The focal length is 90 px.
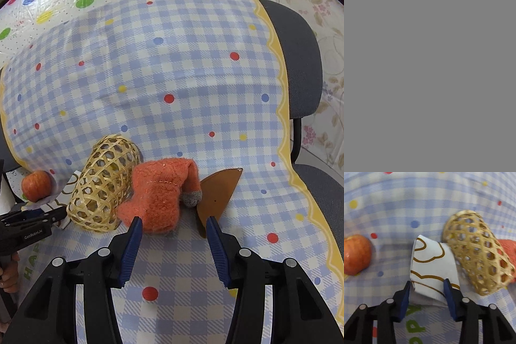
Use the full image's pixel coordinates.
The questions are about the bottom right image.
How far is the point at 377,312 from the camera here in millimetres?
60

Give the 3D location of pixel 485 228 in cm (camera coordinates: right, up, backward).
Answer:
(8.6, 4.6, -12.5)

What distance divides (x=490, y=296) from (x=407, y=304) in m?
0.130

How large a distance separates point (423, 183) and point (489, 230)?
11.9 centimetres

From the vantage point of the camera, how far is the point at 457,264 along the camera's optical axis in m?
0.155

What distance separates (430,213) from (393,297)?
0.131m

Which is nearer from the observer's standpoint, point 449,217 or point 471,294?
point 471,294

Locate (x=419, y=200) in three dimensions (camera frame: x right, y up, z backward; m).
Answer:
(-0.014, 0.084, -0.120)

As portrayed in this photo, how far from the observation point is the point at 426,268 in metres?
0.125

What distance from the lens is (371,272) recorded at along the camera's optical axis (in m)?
0.138

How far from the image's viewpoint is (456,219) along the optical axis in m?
0.152

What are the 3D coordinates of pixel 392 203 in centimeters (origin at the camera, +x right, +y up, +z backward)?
(-5.3, 7.8, -11.3)

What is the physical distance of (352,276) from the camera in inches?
4.87

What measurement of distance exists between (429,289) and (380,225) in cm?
12.9

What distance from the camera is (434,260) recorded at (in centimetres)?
13.8

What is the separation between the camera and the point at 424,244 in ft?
0.513

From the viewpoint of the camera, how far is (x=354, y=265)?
114 mm

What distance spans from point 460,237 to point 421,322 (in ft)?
0.441

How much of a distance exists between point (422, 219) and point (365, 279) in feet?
0.450

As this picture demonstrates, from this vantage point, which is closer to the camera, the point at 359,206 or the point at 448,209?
the point at 359,206

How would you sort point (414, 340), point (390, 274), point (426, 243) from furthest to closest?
point (426, 243), point (390, 274), point (414, 340)

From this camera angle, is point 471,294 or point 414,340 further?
point 471,294

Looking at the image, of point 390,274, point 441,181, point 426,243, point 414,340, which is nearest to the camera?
point 414,340
